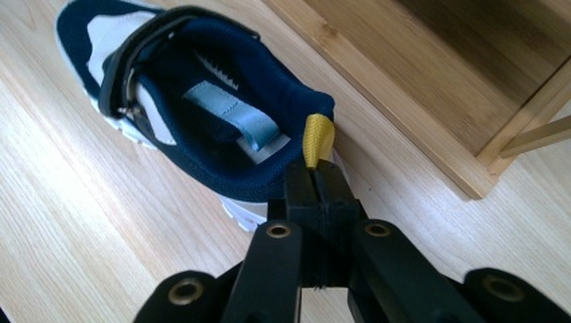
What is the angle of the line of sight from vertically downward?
12 degrees

